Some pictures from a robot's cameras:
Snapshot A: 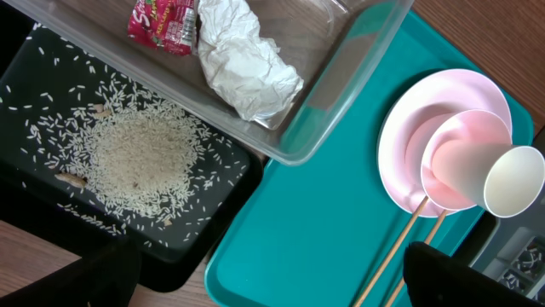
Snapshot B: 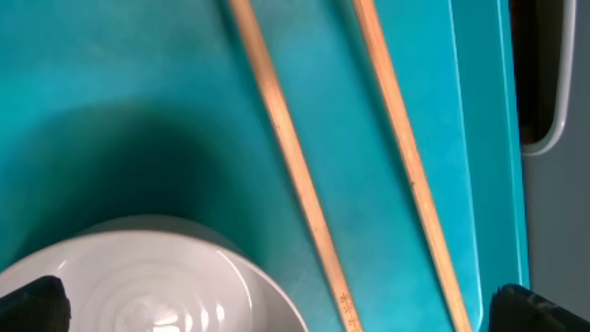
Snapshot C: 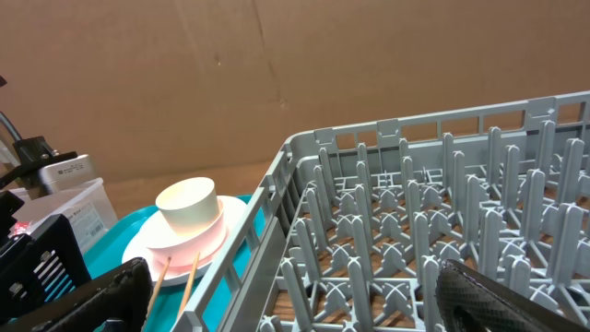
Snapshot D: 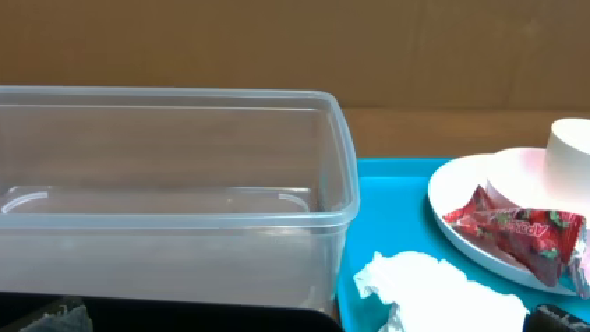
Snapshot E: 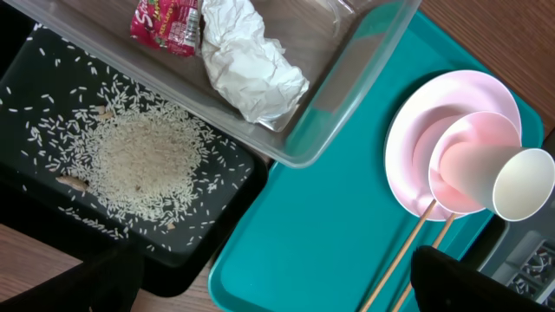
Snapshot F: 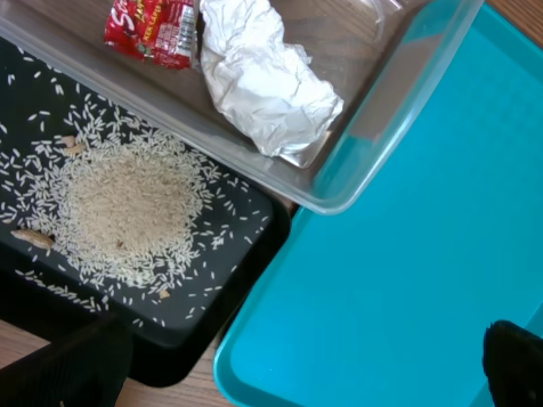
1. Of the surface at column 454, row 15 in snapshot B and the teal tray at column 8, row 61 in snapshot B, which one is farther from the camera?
the surface at column 454, row 15 in snapshot B
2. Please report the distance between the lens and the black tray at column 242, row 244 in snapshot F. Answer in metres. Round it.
0.33 m
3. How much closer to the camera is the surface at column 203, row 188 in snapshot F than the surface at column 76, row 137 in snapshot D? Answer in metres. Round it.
0.09 m
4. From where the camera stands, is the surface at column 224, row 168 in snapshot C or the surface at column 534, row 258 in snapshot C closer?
the surface at column 534, row 258 in snapshot C
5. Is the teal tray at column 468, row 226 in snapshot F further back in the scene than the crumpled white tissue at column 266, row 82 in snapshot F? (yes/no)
yes
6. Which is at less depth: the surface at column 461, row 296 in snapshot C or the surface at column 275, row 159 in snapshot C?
the surface at column 461, row 296 in snapshot C
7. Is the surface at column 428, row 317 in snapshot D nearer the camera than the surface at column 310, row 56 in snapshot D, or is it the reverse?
the surface at column 428, row 317 in snapshot D
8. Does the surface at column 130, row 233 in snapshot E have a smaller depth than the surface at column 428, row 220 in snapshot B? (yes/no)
no
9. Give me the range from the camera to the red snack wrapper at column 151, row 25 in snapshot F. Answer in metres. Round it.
0.27 m
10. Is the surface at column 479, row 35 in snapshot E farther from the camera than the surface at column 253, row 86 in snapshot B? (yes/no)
yes
